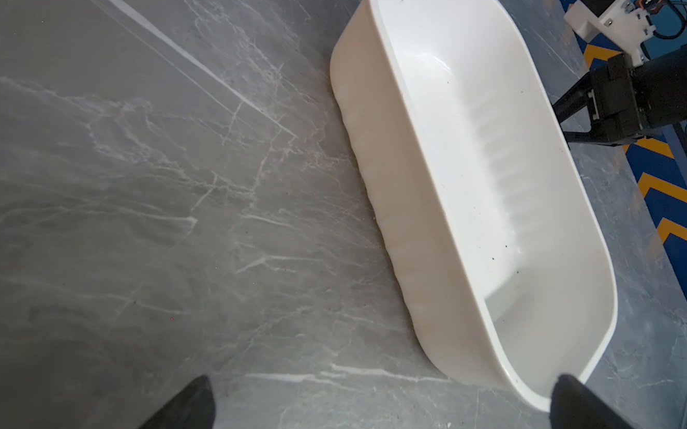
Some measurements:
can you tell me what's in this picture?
an open white container sits on a grey surface, with a black robot gripper near its far side and a blue and yellow striped area behind it.
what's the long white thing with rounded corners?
an empty plastic bin
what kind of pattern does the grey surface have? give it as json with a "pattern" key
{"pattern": "marble-like veins"}
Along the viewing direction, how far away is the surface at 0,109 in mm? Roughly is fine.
Approximately 142 mm.
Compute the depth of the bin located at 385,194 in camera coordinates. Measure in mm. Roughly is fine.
195 mm, roughly.
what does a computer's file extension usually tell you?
the file's type or format
